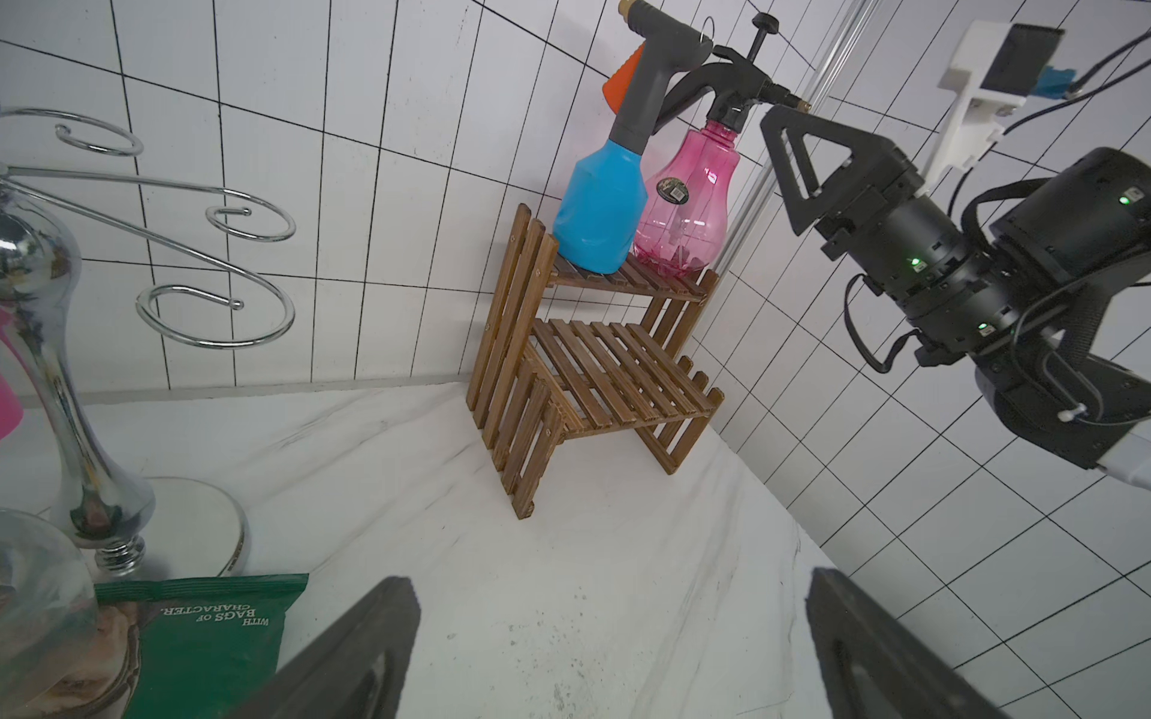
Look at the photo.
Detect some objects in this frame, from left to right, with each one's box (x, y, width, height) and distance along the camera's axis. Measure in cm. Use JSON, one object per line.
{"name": "green snack bag", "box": [18, 574, 290, 145], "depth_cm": 26.7}
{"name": "blue spray bottle", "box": [553, 0, 159, 274], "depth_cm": 43.6}
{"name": "pink spray bottle", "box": [632, 13, 178, 264], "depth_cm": 53.6}
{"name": "silver metal stand", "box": [712, 0, 169, 276], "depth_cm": 71.6}

